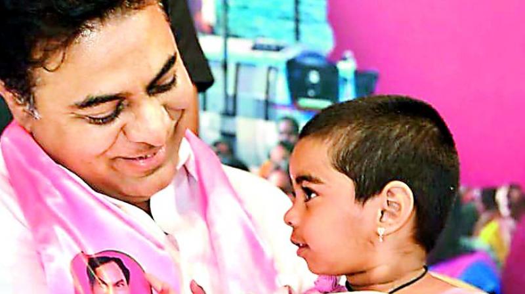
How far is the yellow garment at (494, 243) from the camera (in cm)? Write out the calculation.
Opposite edges: (482, 227), (507, 255)
Real size ≈ 9.9 cm
Size in pixels = sqrt((507 - 482)^2 + (255 - 227)^2) = 38 px
Focal length ≈ 880 px
Distance from the camera = focal length * real size / size in pixels = 880 * 9.9 / 38 = 229.3 cm
